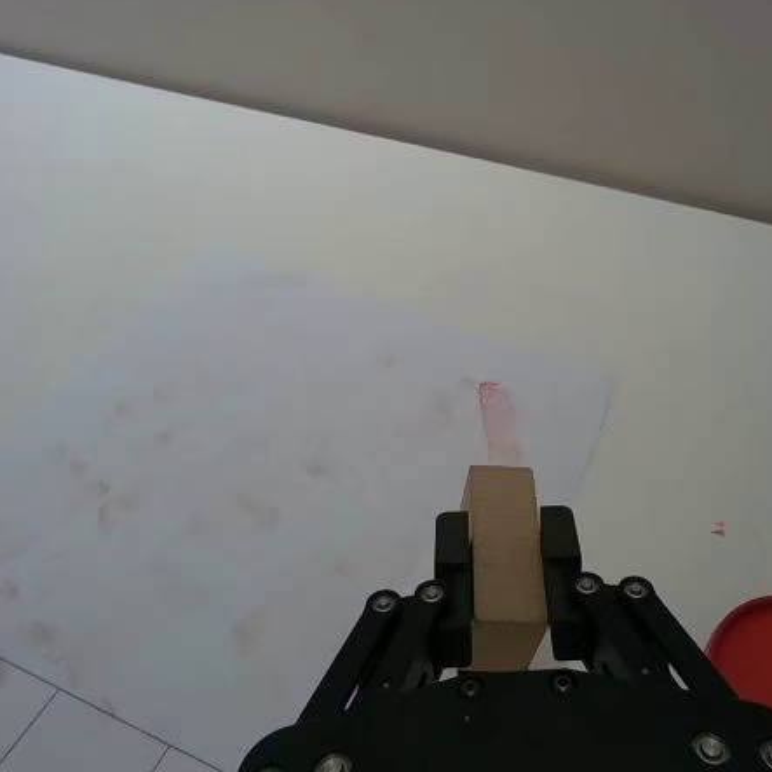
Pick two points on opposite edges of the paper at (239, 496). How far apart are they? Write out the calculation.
True span ~ 20.0 cm
Opposite edges: (25, 667), (452, 329)
Span in pixels = sqrt((452 - 25)**2 + (667 - 329)**2) = 545 px
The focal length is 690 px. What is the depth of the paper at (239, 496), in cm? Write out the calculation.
Depth = focal length * true span / span in pixels = 690 * 20.0 / 545 = 25.3 cm
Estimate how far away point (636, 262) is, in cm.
36.5
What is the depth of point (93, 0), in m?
0.438
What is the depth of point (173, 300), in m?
0.324
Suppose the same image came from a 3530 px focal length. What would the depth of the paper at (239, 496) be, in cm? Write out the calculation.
Depth = focal length * true span / span in pixels = 3530 * 20.0 / 545 = 129.5 cm
